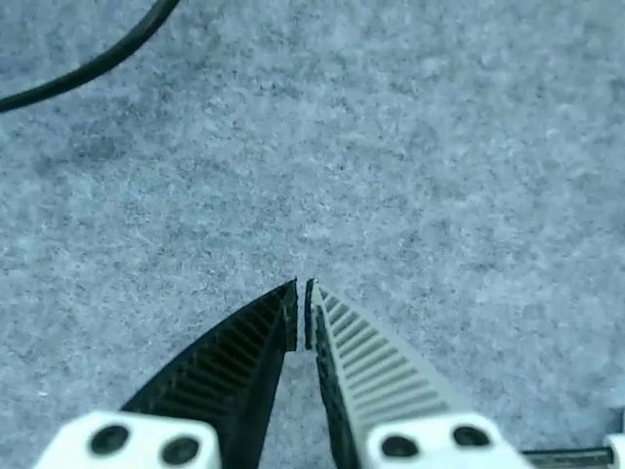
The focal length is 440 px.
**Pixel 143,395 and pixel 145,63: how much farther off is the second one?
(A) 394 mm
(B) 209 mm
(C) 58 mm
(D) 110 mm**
C

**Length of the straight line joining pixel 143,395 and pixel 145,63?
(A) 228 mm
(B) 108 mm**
B

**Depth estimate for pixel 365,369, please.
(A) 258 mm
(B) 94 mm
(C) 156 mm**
B

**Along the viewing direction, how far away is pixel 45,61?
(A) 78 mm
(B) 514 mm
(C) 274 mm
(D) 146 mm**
D

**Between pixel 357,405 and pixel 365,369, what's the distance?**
10 mm.

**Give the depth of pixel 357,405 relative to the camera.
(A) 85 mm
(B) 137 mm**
A

